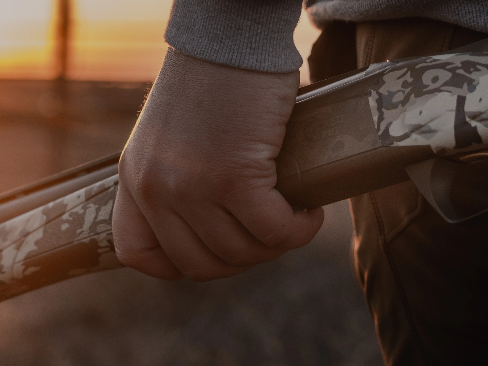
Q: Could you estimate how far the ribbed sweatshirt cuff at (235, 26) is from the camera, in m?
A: 0.47 m
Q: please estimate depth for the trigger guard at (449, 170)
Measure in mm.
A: 521 mm
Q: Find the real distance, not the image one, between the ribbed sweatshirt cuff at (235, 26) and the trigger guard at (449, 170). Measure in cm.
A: 18 cm
